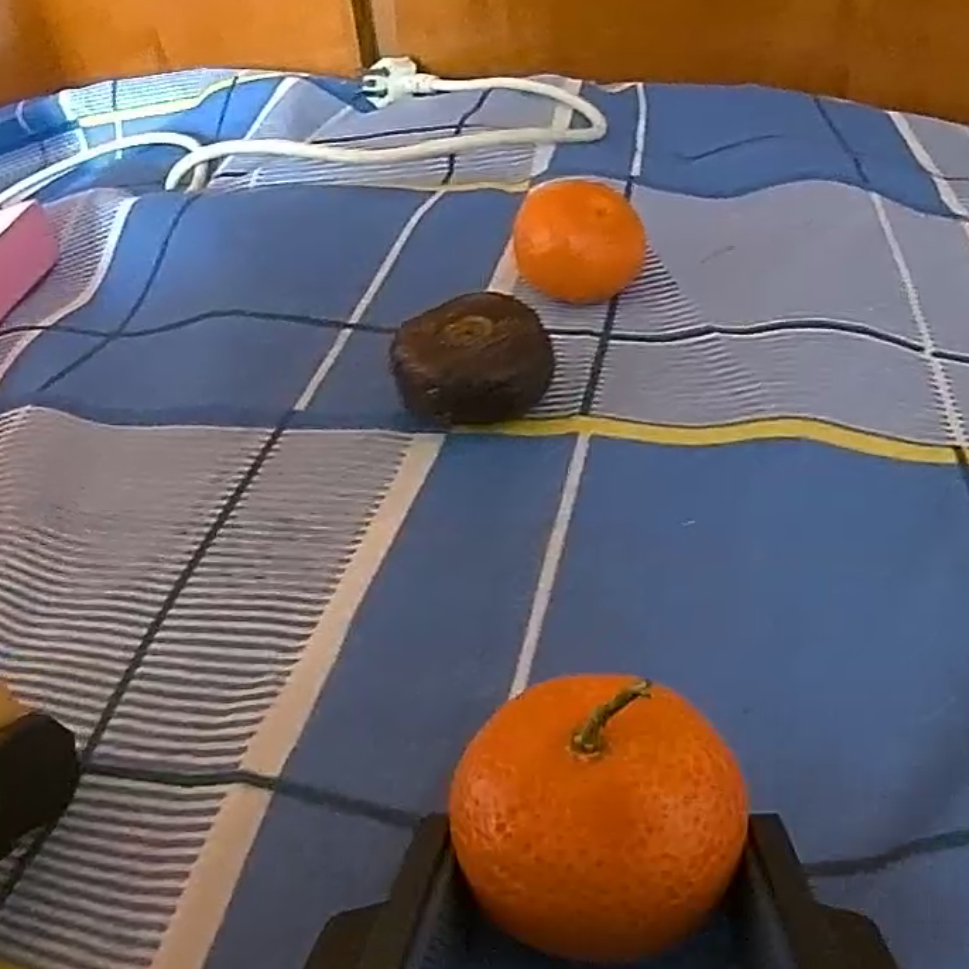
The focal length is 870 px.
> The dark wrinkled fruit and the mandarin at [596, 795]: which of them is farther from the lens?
the dark wrinkled fruit
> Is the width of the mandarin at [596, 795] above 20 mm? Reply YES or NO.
YES
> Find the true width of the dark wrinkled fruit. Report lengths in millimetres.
38 mm
